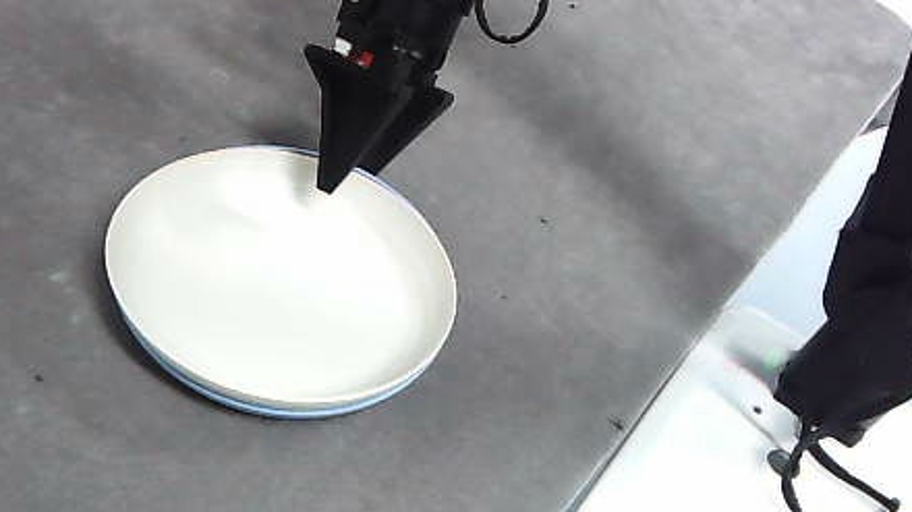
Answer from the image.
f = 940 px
**Question:** How far into the scene is the white plate, counting from the camera in cm? Return JSON.
**Answer:** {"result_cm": 55.2}

**Question:** the white plate how wide
(Unit: cm) Return JSON.
**Answer:** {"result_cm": 20.1}

